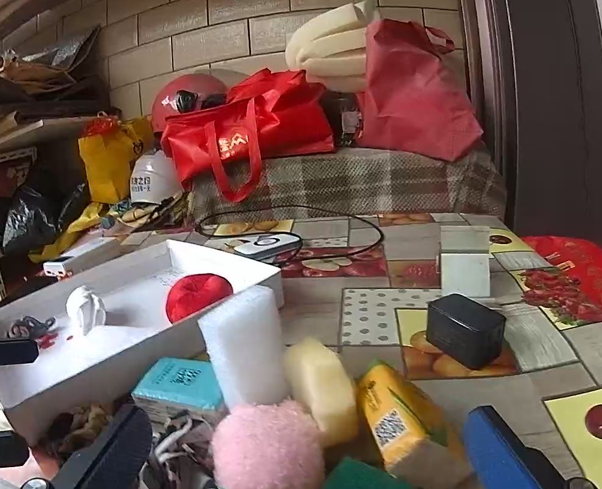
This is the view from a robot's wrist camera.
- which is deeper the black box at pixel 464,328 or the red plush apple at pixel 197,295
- In this photo, of the black box at pixel 464,328 and the red plush apple at pixel 197,295, the more distant one is the red plush apple.
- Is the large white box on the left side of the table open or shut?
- Open
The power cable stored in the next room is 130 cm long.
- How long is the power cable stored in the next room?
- 130 cm
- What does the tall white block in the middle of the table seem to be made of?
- Foam
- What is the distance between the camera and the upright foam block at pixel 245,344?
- The picture puts the upright foam block at pixel 245,344 at a depth of 8.3 inches.
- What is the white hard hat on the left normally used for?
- Protecting the head
